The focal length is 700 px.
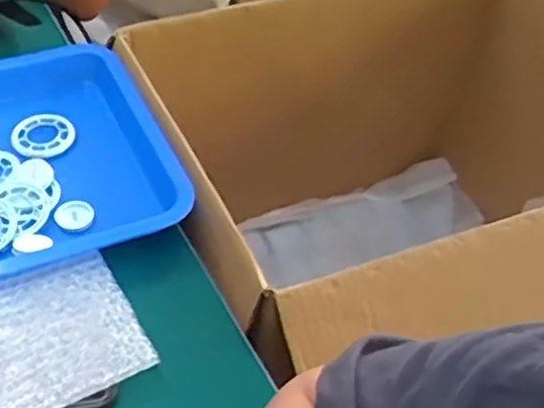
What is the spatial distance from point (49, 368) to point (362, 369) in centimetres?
21.7

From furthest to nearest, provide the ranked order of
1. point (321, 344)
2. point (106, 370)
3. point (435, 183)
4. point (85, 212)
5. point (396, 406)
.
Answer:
point (435, 183), point (85, 212), point (321, 344), point (106, 370), point (396, 406)

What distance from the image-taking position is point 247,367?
49.6cm

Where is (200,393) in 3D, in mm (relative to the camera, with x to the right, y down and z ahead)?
(-50, 133, 478)

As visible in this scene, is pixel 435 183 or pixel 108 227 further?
pixel 435 183

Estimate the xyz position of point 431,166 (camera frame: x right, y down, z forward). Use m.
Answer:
(0.238, -0.053, 1.077)

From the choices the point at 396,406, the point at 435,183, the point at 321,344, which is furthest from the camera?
the point at 435,183

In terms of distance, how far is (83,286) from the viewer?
0.514 metres

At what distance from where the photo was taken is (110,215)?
577 millimetres

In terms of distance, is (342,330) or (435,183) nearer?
(342,330)

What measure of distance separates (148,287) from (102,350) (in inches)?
2.55

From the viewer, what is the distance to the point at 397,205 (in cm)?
107.7

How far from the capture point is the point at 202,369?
19.11 inches

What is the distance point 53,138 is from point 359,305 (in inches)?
12.39

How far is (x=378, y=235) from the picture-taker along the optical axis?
3.411 ft

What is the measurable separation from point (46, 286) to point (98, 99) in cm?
23.9

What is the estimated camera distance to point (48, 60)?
687 mm

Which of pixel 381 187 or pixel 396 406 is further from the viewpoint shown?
pixel 381 187

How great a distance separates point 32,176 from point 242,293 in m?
0.210

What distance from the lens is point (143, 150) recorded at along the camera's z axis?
621 mm

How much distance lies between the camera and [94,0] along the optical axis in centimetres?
81.9

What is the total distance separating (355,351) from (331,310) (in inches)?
5.12

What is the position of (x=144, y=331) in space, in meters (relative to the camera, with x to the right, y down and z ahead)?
(-0.091, 0.091, 0.490)
